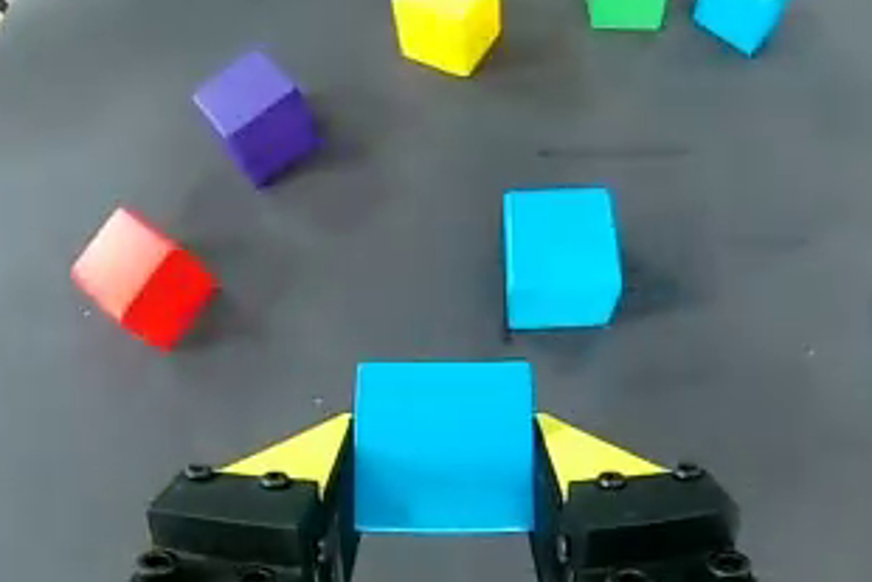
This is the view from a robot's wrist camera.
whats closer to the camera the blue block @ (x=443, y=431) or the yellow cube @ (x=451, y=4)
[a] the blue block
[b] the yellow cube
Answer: a
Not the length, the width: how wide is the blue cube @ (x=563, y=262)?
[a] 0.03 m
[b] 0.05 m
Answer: a
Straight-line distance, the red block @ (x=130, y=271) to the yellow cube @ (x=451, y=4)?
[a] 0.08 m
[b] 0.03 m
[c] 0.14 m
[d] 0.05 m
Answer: c
